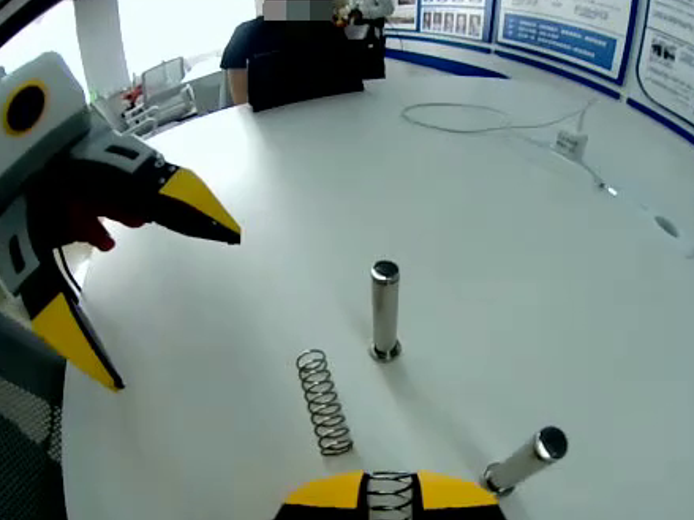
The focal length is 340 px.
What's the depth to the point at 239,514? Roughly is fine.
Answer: The depth is 4 in.
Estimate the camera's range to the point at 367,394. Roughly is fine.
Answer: 6 in or so.
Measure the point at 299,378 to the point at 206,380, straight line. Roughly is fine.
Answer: Around 2 in, point to point.
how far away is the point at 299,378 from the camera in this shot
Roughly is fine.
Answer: I'd say 6 in.
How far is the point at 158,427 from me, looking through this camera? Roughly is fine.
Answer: It's roughly 6 in from the lens.
